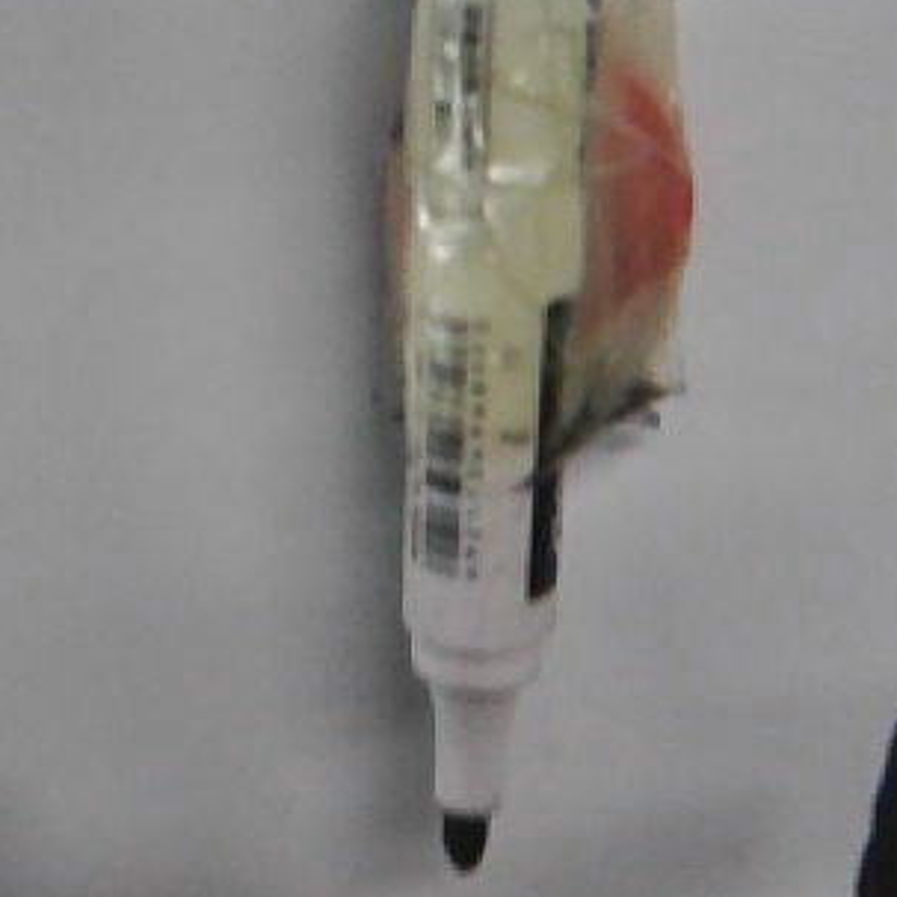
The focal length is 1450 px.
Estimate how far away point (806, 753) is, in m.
0.16
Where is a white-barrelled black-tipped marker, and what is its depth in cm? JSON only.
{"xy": [481, 341], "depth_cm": 12.9}
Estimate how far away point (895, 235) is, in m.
0.15
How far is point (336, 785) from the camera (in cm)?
16.2
